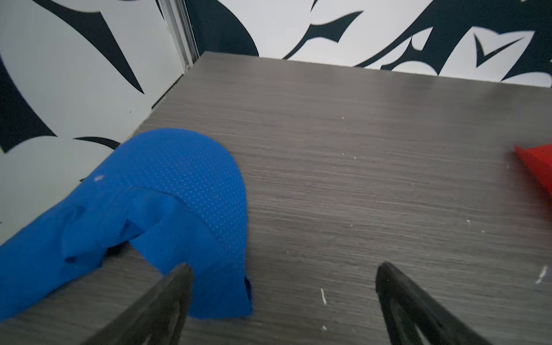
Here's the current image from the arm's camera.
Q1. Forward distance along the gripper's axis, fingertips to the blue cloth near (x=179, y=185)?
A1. Approx. 7.5 cm

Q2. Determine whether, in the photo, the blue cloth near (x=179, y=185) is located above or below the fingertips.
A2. Above

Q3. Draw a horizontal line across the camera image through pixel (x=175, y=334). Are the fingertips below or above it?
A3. Above

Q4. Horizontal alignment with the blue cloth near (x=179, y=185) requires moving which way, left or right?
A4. Left

